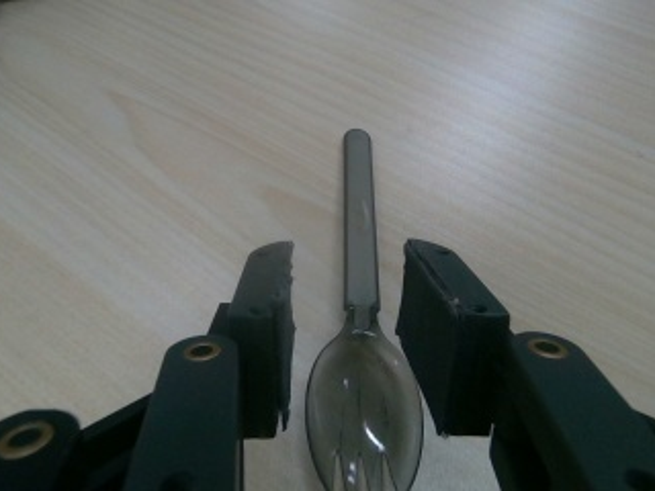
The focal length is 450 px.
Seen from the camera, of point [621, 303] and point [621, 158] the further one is point [621, 158].
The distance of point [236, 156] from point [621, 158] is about 167 mm.
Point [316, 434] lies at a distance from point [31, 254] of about 112 mm.
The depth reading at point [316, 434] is 93 mm.
